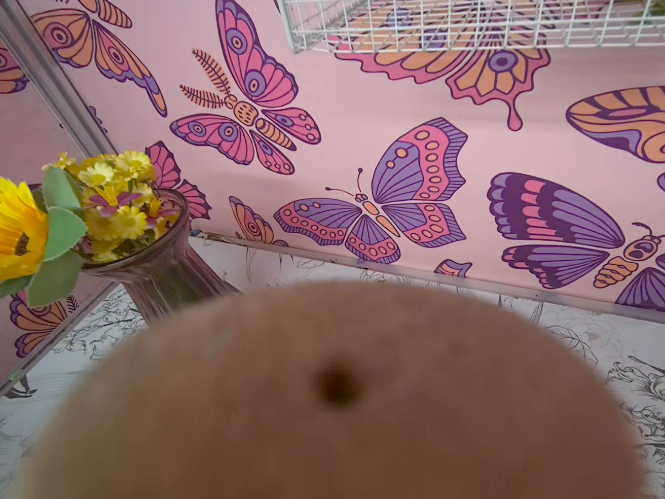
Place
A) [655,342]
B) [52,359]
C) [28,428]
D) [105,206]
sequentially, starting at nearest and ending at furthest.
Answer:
1. [105,206]
2. [655,342]
3. [28,428]
4. [52,359]

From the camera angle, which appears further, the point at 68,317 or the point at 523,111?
the point at 68,317

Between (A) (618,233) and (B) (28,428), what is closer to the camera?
(A) (618,233)

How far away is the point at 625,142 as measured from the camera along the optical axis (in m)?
0.296

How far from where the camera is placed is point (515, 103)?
0.322m

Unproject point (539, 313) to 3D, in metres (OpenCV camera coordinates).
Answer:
(0.266, 0.077, 0.403)

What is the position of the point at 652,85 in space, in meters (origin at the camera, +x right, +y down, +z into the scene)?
(0.281, -0.134, 0.262)

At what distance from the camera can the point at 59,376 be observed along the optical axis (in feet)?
1.648

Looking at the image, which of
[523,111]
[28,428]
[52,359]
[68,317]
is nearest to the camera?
[523,111]

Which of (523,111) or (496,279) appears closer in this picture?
(523,111)

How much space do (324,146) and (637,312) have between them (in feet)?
1.489

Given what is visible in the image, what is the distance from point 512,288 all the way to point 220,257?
1.535ft

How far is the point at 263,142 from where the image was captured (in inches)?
19.59

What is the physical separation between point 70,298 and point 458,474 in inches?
28.97

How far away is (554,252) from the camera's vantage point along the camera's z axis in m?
0.402

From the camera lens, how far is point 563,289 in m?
0.431

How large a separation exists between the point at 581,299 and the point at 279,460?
1.559ft

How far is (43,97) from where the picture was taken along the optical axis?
576 mm

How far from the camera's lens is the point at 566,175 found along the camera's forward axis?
0.340 m

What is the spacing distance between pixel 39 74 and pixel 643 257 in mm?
829

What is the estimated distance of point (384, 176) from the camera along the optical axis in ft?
1.461

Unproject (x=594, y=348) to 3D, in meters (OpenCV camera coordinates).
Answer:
(0.305, 0.108, 0.356)

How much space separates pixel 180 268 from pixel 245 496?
278mm
